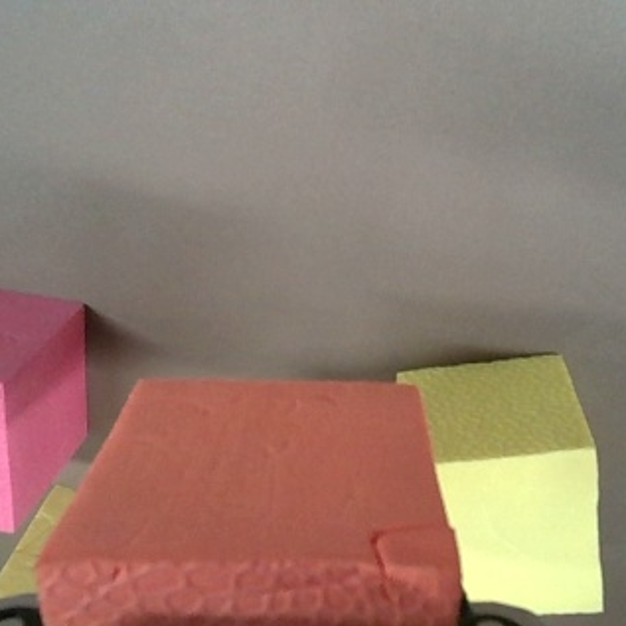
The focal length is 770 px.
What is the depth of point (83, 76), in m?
0.25
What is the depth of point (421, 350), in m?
0.28
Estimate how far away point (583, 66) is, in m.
0.23
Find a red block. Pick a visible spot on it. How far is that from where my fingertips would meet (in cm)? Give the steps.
Where the fingertips would meet: pixel (270, 582), depth ≈ 16.4 cm
Red block: pixel (247, 569), depth ≈ 10.4 cm
Forward = object depth - fingertip depth = 10.4 - 16.4 = -6.0 cm
Right of the fingertips ≈ 0.1 cm
Down from the fingertips ≈ -2.4 cm
Total distance = √(forward² + right² + down²) = √((-6.0)² + 0.1² + (-2.4)²) = 6.5 cm
